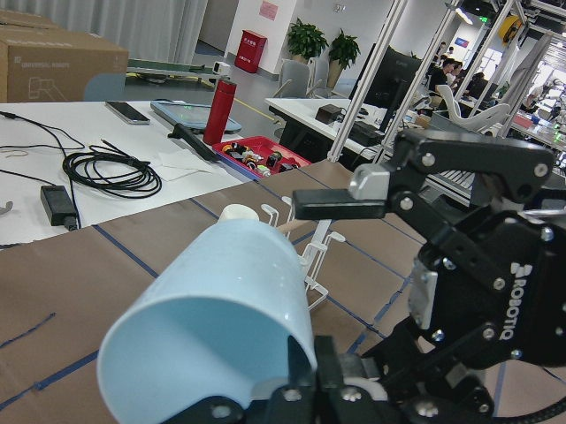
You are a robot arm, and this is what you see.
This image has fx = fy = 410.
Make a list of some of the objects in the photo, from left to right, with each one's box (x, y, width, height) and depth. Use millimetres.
1. cardboard box: [0, 10, 61, 19], 2902 mm
2. black power adapter: [41, 186, 36, 45], 808 mm
3. coiled black cable: [63, 140, 99, 59], 1005 mm
4. black smartphone: [105, 102, 45, 23], 1365 mm
5. red cylindrical bottle: [203, 80, 33, 65], 1323 mm
6. red tray: [212, 136, 98, 42], 1536 mm

